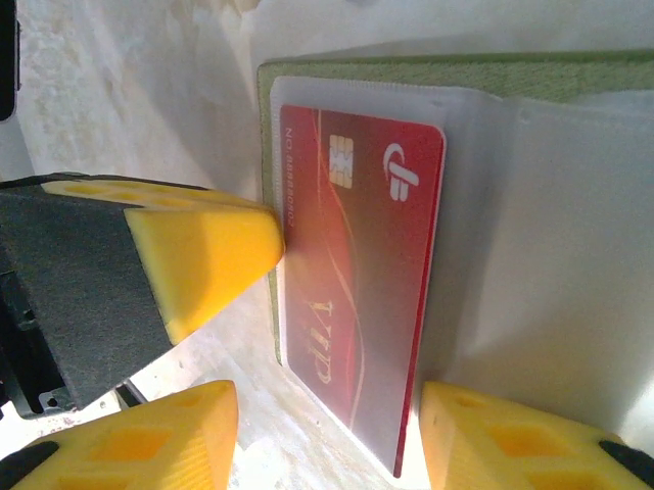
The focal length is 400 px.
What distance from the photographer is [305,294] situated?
0.115m

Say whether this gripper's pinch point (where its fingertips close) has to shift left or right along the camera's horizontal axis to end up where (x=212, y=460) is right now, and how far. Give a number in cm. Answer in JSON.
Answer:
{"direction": "left", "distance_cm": 2.2}

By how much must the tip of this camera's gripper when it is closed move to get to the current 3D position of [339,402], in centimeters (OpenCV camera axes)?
(0.3, 0.9, 2.2)

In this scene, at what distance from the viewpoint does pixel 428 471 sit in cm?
8.8

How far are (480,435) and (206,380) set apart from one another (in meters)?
0.197

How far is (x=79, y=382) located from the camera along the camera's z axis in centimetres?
10.1

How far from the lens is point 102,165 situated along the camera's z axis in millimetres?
266

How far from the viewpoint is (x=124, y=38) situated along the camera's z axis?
0.602ft

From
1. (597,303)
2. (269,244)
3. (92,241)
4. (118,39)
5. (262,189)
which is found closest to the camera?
(597,303)

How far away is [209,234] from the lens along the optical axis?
0.101 m

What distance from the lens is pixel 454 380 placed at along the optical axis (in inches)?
3.48

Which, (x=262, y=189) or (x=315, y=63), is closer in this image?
(x=315, y=63)

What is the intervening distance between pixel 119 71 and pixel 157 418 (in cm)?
19.1

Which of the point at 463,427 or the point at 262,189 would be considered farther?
the point at 262,189

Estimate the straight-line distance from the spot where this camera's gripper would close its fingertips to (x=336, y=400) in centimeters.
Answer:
2.4

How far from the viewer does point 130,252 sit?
93mm

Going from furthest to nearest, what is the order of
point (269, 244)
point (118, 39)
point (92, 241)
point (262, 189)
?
point (118, 39) → point (262, 189) → point (269, 244) → point (92, 241)

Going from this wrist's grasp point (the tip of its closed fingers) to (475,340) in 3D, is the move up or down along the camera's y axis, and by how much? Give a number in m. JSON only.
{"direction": "up", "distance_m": 0.017}

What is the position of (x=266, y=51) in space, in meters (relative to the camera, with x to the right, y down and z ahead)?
(-0.017, -0.056, 0.114)

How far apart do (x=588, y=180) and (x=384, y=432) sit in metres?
0.075

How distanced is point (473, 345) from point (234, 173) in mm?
101

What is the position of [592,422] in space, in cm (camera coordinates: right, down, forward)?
(4.6, 3.0, 6.9)

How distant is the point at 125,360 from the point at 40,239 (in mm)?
35

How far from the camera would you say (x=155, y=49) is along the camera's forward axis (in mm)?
164

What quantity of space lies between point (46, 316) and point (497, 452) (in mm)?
102

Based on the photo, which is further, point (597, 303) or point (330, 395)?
point (330, 395)

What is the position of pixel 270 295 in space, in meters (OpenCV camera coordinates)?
(-0.021, 0.017, 0.151)
